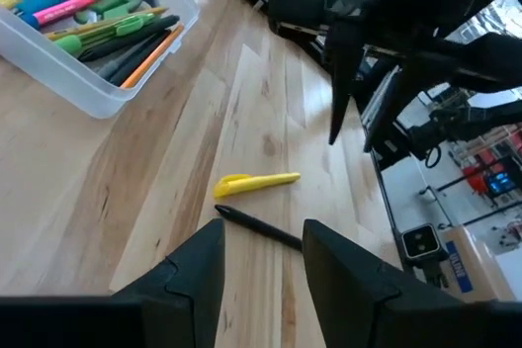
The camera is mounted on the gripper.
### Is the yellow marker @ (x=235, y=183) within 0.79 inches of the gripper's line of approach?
no

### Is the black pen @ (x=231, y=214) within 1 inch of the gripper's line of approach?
no

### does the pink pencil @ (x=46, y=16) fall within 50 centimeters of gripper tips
yes

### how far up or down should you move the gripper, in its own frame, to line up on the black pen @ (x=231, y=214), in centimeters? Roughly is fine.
down by 6

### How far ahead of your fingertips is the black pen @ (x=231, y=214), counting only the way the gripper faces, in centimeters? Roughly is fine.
15

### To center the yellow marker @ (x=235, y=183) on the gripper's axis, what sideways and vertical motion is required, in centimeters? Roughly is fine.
left by 1 / down by 4

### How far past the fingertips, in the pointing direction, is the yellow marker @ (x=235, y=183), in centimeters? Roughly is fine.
17

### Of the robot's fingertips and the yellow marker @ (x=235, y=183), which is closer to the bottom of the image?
the robot's fingertips

